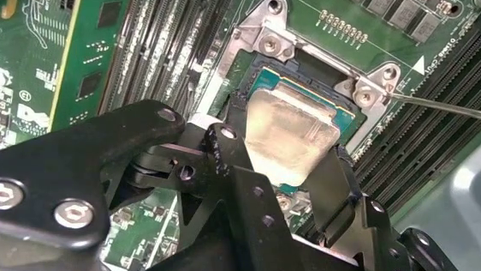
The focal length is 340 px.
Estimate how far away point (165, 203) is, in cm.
19.1
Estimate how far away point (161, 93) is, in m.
0.150
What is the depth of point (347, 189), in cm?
12.8
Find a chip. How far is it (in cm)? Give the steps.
Location: (89, 85)
Edge pixels: (83, 97), (95, 73)
Size in pixels = sqrt((95 - 83)**2 + (97 - 73)**2) = 27 px
Actual size ~ 1.1 cm
Distance from the camera = focal length * actual size / size in pixels = 340 * 1.1 / 27 = 13.9 cm
